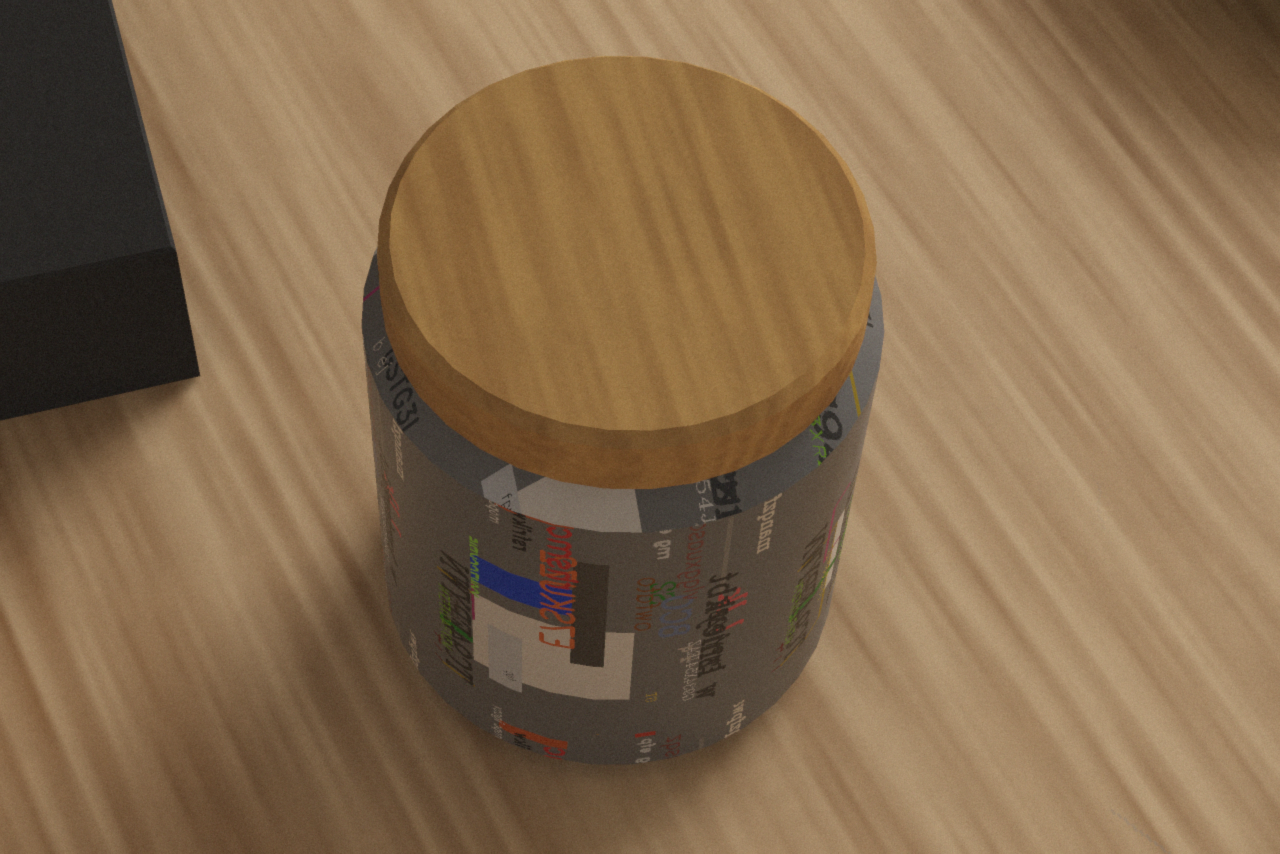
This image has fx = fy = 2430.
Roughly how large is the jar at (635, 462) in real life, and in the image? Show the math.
Physical size ≈ 12.7 cm
Endpoints: (597, 57), (663, 759)
Apparent size = √((663 - 597)² + (759 - 57)²) = 705 px
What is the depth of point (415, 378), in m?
0.374
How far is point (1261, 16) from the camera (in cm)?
55.7
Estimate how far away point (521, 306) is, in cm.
37.1
